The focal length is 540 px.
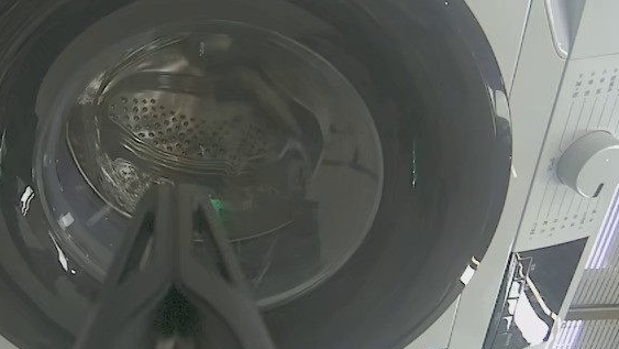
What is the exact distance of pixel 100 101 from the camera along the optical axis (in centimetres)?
45.0

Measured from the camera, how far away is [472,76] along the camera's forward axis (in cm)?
41.0

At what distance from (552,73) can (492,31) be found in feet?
0.23

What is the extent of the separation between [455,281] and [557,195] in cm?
12.7

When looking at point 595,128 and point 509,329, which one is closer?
point 595,128

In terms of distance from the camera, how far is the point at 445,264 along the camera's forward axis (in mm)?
501

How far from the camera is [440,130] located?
0.44 meters

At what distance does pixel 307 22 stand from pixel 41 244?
307 millimetres

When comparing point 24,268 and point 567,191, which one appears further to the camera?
point 567,191

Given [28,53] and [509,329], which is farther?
[509,329]

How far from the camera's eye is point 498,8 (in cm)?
42.6

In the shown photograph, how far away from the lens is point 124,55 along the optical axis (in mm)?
419

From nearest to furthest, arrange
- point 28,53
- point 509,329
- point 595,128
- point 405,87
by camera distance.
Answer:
point 28,53 → point 405,87 → point 595,128 → point 509,329

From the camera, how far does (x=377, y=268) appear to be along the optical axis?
518 millimetres

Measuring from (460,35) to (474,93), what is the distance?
0.05 meters

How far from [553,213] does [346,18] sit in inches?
11.59

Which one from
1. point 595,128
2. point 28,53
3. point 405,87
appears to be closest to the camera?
point 28,53

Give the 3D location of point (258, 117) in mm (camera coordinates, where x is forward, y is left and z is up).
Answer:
(482, 44, 50)

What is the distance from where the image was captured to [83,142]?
1.553ft

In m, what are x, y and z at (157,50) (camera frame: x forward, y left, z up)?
(0.423, 0.122, 0.101)

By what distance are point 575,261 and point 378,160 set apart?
0.27 meters

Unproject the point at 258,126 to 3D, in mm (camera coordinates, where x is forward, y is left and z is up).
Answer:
(487, 45, 43)

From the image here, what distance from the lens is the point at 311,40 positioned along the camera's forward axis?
0.41m
